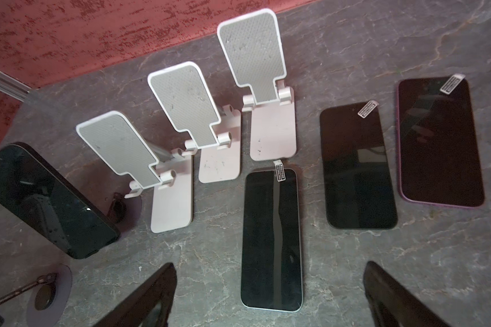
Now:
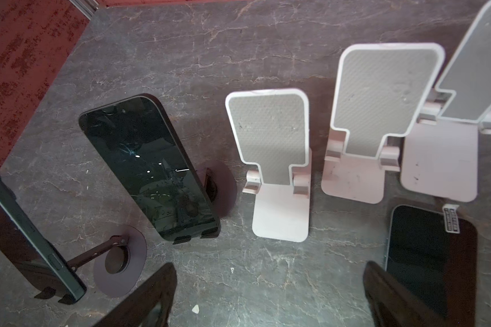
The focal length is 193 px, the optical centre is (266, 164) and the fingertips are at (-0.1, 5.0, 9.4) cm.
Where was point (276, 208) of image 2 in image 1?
[166, 206]
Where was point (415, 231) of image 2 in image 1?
[259, 188]
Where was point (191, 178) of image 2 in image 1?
[76, 199]
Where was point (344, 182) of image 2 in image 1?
[214, 170]
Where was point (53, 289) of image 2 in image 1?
out of view
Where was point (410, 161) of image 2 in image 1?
[254, 139]
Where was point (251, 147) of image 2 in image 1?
[115, 160]
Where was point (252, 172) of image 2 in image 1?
[132, 181]
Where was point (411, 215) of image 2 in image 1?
[255, 178]
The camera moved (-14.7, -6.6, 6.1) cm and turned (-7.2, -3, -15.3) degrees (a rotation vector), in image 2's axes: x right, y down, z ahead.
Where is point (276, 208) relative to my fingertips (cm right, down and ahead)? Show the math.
In image 1: (166, 206)
Lens distortion: small
Corrected for the turn = (166, 206) rotated by (7.2, 3, 15.3) degrees = (175, 155)
Shift in x = 175 - 276 = -101 px
Pixels from centre = 175 - 266 = -91 px
Depth = (focal length × move right - pixels from centre × move ahead) / shift = (193 × (-14.7) - (-91) × 6.1) / (-101) = (-2837.1 - (-555.1)) / (-101) = -2282 / (-101) = 22.6 cm
Right of the camera ≈ 1.1 cm
Down from the camera ≈ 4.8 cm
From the fingertips = (right, down, depth) - fingertips = (1.1, 4.8, 22.6) - (-0.1, 5.0, 9.4) = (1.2, -0.2, 13.2) cm
Would the fingertips close on that exact spot? no
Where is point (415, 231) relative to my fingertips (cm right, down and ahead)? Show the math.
In image 1: (259, 188)
Lens distortion: small
Corrected for the turn = (259, 188) rotated by (7.2, 3, 15.3) degrees = (266, 163)
Shift in x = 266 - 415 = -149 px
Pixels from centre = 266 - 266 = 0 px
Depth = (focal length × move right - pixels from centre × move ahead) / shift = (193 × (-14.7) - 0 × 6.1) / (-149) = (-2837.1 - 0) / (-149) = -2837.1 / (-149) = 19.0 cm
Right of the camera ≈ 14.7 cm
Down from the camera ≈ 6.2 cm
From the fingertips = (right, down, depth) - fingertips = (14.7, 6.2, 19.0) - (-0.1, 5.0, 9.4) = (14.8, 1.2, 9.6) cm
Would the fingertips close on that exact spot? no
